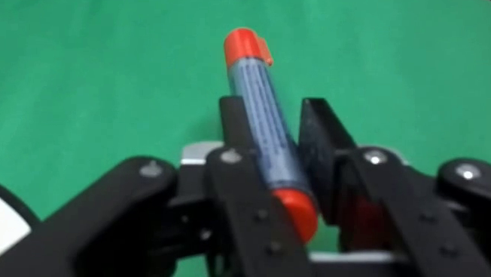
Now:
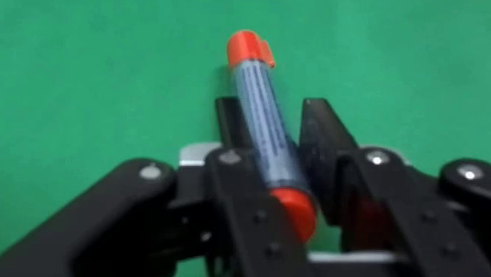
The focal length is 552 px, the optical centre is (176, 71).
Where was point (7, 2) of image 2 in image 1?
[50, 70]
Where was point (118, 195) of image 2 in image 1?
on the gripper
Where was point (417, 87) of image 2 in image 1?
[453, 121]
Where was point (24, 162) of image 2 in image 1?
hidden
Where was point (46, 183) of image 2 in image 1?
hidden
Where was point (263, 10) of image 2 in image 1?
[296, 53]
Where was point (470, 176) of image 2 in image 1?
on the gripper
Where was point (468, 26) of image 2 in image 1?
[484, 49]
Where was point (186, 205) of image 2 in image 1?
on the gripper
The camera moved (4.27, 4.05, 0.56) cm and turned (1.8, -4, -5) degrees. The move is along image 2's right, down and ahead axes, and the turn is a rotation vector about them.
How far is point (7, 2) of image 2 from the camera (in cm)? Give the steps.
Same point in image 1: (50, 70)
Lens distortion: small
Without the rotation = (50, 70) rotated by (-1.8, 4, 5) degrees = (90, 78)
Disparity in x = 90 − 7 = 83 px
Pixels from centre = 90 − 176 = -86 px
Depth = (focal length × move right − pixels from centre × move ahead) / disparity = (552 × 4.27 − (-86) × 0.56) / 83 = (2357.04 − (-48.16)) / 83 = 2405.2 / 83 = 29.0 cm
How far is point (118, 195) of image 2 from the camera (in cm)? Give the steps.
Same point in image 1: it moves with the camera, so can't triangulate
Depth by eye ≈ 11.1 cm
